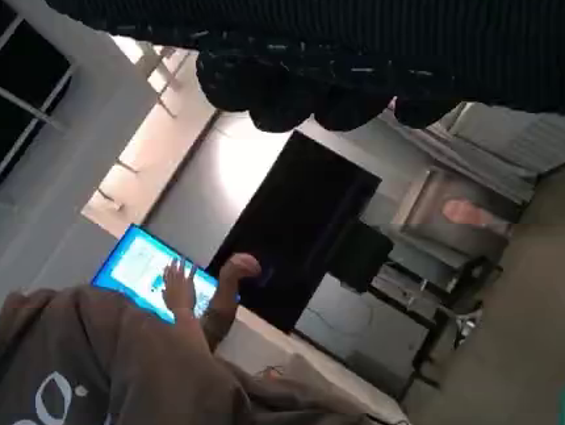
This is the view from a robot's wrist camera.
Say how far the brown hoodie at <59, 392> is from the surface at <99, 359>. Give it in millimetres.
approximately 57 mm
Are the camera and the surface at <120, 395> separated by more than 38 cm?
yes
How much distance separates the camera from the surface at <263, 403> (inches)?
approximately 26.1 in
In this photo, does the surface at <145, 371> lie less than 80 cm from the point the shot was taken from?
yes
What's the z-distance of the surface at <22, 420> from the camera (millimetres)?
approximately 618 mm
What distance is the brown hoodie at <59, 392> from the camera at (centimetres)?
approximately 61.6 cm
